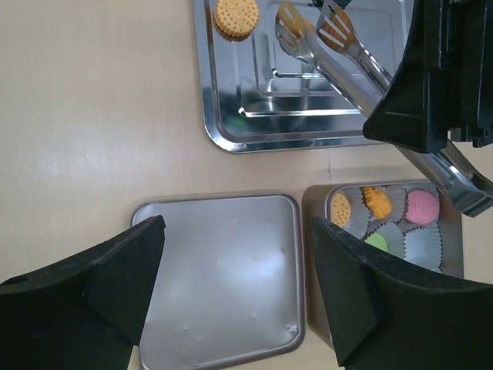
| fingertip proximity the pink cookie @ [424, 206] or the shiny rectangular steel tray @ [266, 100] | The shiny rectangular steel tray |
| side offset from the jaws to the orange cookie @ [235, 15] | 0.7 cm left |
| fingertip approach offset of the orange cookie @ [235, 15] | 26.2 cm |
